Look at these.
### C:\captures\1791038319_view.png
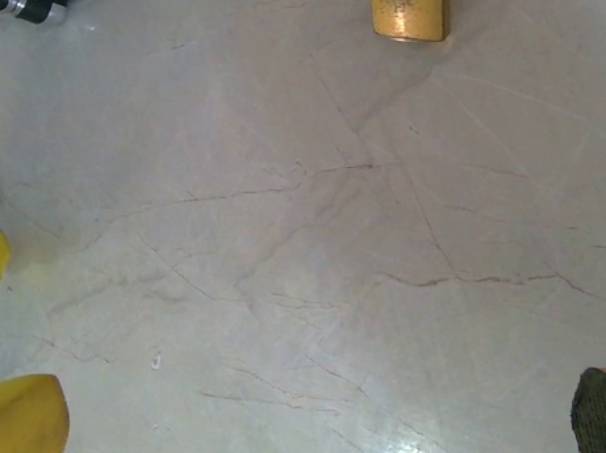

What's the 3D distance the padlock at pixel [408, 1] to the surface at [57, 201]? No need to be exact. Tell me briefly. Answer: ~243 millimetres
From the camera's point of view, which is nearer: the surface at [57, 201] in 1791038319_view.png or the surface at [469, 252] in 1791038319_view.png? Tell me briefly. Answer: The surface at [469, 252] in 1791038319_view.png, by the look of it.
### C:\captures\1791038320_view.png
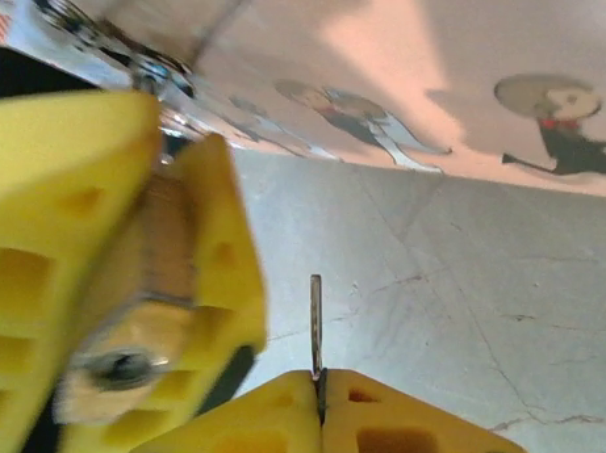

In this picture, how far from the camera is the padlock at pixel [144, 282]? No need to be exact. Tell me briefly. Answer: 64 millimetres, roughly.
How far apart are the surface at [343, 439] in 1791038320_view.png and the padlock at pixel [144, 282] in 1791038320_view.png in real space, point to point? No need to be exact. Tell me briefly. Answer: Approximately 33 millimetres.
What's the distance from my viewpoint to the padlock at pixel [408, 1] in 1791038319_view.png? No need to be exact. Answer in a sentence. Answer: The depth is 184 millimetres.
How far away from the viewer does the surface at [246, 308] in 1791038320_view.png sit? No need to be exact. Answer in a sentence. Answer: Its depth is about 89 millimetres.
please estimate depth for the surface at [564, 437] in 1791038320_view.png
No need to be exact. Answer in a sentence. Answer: It's about 132 millimetres away.
